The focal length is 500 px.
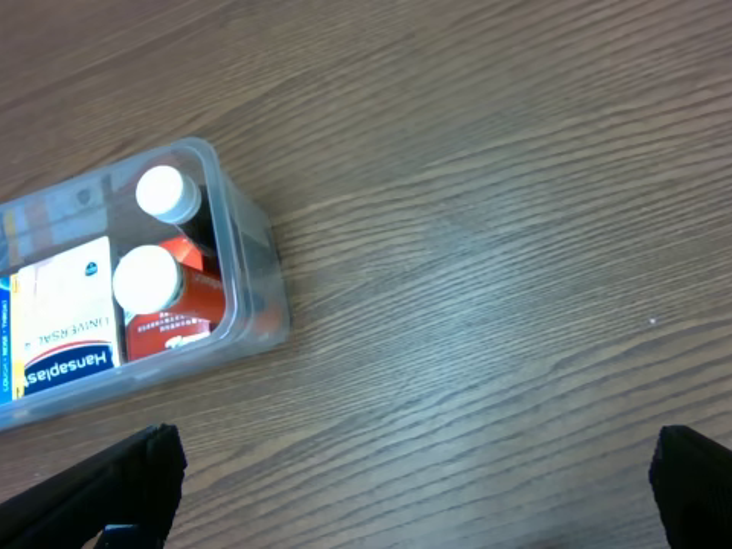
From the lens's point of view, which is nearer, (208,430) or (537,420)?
(537,420)

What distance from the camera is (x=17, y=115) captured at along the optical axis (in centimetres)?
50.4

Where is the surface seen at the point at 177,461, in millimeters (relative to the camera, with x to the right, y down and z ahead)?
(-36, 36, 98)

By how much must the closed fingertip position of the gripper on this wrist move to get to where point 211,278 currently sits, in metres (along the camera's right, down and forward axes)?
(-0.096, -0.032, 0.196)

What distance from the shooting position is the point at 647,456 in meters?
0.290

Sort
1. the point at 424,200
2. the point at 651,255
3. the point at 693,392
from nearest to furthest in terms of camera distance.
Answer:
the point at 693,392
the point at 651,255
the point at 424,200

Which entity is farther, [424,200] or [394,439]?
[424,200]

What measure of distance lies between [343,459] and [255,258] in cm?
15.1

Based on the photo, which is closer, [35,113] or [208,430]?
[208,430]

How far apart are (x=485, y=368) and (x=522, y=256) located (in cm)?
8.1

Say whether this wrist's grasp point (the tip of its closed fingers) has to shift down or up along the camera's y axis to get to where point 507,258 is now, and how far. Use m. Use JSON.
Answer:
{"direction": "up", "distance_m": 0.046}

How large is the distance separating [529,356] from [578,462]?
2.85 inches

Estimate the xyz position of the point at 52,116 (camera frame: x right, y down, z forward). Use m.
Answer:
(-0.294, -0.149, 0.491)

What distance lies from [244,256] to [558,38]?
285 mm

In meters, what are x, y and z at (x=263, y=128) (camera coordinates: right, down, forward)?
(-0.085, -0.122, 0.422)

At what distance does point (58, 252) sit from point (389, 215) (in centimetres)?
26.8

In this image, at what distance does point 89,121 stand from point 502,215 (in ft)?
1.273

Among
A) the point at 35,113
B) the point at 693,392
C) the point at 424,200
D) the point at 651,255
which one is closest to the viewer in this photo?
the point at 693,392

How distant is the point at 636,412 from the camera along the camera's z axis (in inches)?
11.69

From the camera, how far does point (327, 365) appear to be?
0.362 m

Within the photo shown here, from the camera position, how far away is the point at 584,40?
0.359 meters

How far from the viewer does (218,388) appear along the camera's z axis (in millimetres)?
381

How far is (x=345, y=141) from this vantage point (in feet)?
1.304

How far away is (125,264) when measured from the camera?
0.257 m

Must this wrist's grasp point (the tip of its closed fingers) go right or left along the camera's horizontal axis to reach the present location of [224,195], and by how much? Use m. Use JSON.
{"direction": "left", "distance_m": 0.092}

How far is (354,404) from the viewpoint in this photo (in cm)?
35.0

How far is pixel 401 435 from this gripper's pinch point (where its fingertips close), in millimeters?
253
